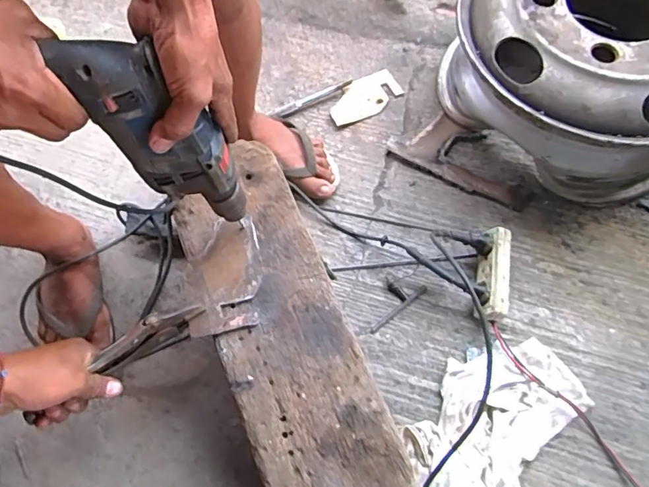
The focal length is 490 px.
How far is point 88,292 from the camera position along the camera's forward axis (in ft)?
2.31

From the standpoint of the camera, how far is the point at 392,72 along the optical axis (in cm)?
95.3

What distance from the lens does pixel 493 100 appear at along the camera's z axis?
30.25 inches

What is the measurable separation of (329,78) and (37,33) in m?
0.65

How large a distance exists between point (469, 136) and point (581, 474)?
0.55m

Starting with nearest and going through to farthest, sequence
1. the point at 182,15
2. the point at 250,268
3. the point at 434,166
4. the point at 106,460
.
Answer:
the point at 182,15
the point at 250,268
the point at 106,460
the point at 434,166

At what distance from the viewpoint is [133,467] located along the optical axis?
25.58 inches

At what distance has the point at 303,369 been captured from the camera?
0.54 meters

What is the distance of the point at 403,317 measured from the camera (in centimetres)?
72.7

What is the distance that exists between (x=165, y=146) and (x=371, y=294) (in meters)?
0.42

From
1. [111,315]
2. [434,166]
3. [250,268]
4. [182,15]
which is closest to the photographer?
[182,15]

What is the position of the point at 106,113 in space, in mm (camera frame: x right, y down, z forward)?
(-173, -103, 387)

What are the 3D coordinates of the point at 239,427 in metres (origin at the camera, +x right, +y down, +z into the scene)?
(-0.117, 0.253, 0.670)

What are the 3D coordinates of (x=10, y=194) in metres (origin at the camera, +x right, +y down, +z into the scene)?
(-0.350, -0.055, 0.543)

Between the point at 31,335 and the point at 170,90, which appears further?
the point at 31,335

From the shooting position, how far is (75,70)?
1.190ft

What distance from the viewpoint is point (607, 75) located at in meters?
0.65

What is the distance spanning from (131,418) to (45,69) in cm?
49.3

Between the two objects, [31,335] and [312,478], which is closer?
[312,478]

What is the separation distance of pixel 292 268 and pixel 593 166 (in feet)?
1.62

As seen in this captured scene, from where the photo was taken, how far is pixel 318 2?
3.408ft

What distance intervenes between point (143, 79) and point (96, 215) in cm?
52.3
